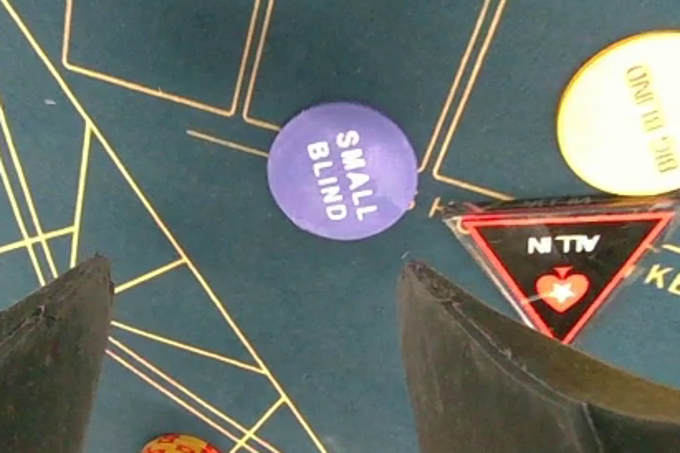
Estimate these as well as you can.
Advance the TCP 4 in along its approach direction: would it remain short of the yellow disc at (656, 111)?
No
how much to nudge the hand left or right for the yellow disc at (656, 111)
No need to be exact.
4 in to the right
